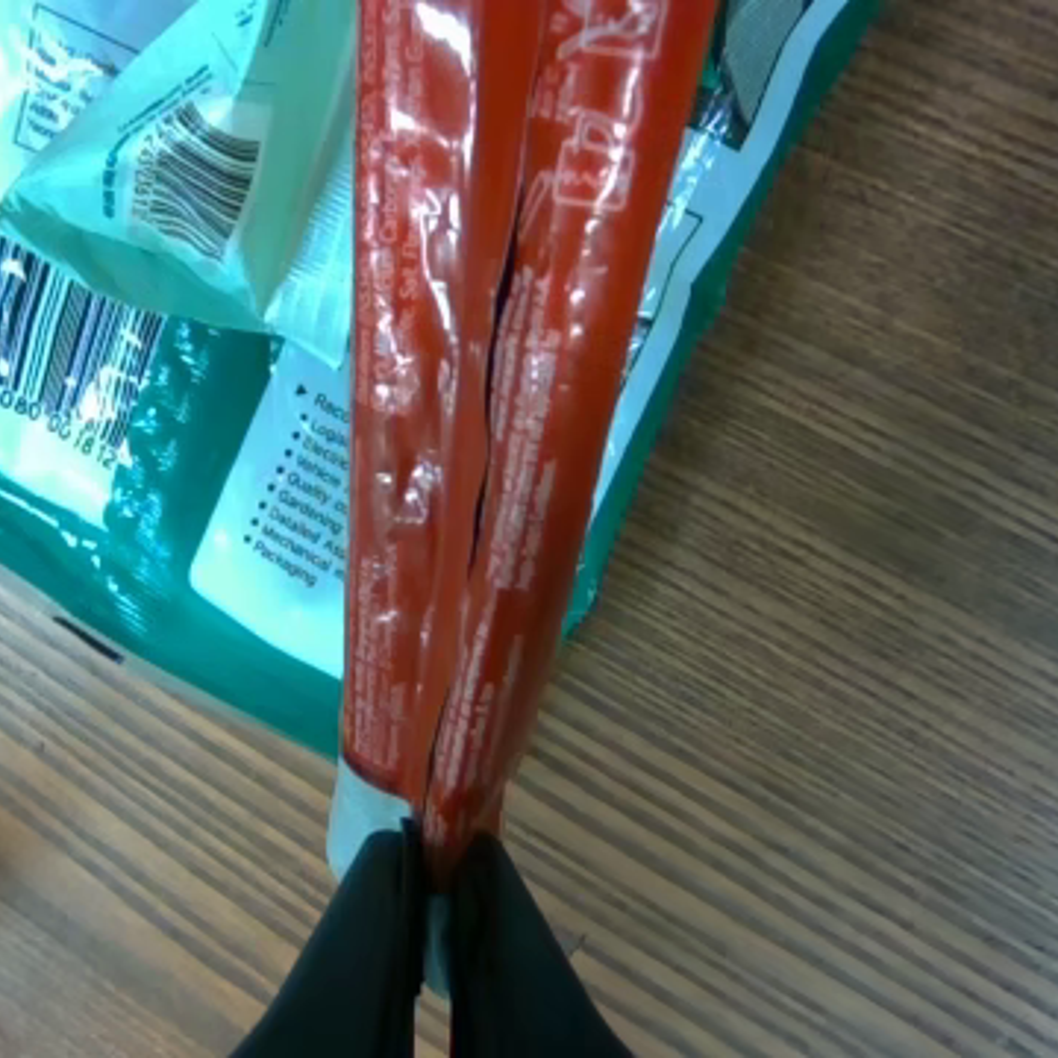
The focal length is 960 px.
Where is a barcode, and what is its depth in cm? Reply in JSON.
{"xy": [198, 160], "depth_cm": 11.3}
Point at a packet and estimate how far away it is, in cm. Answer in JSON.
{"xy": [113, 439], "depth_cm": 17.2}
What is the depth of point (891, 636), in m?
0.15
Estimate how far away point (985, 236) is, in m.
0.13
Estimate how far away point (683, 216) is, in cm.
12.3
